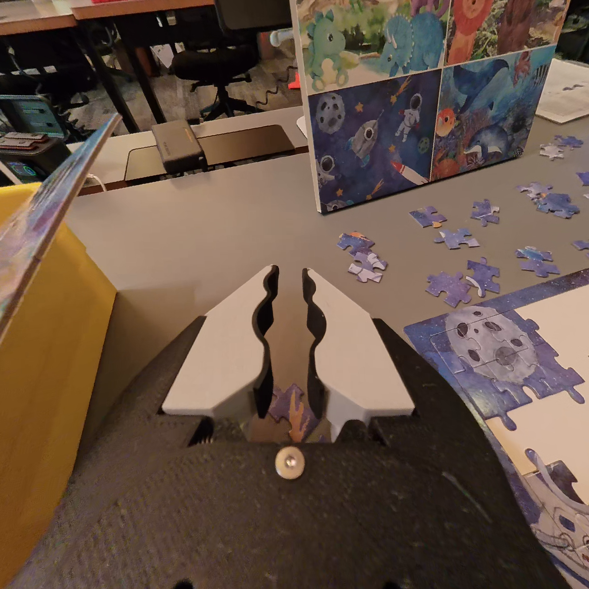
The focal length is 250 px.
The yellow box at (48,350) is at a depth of 14.7 cm.
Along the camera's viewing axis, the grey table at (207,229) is 28.6 cm out.
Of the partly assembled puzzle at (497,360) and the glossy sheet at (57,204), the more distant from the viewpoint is the partly assembled puzzle.
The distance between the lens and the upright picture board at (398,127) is 26.7 cm.
